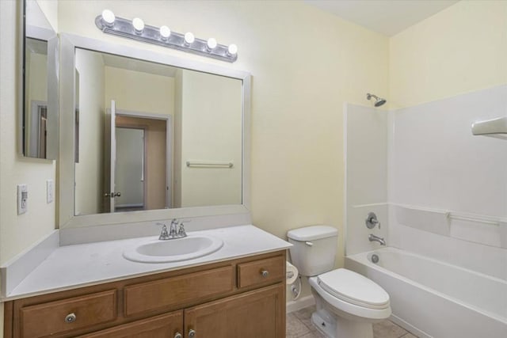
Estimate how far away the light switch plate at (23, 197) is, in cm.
91.9
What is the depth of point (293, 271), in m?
1.638
